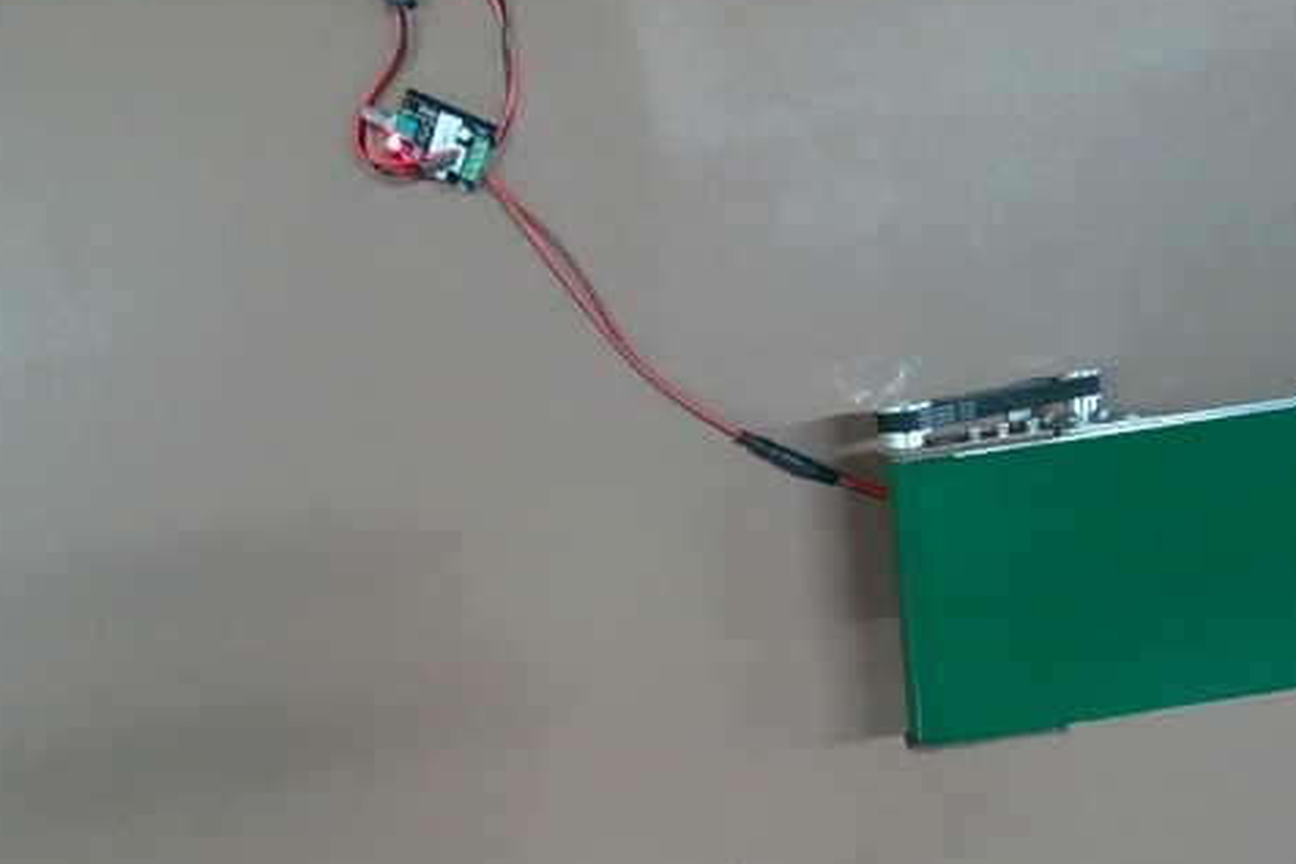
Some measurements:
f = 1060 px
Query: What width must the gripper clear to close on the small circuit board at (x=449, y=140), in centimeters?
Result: Probably around 3.5 centimeters.
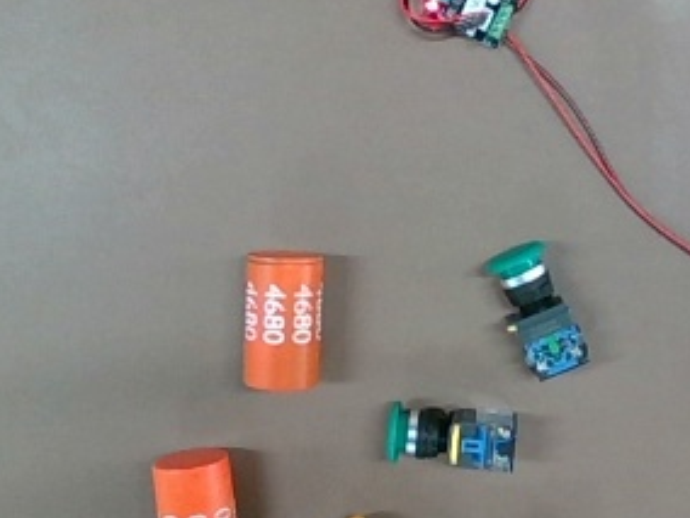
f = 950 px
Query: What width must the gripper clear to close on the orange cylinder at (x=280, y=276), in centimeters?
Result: Probably around 4.4 centimeters.
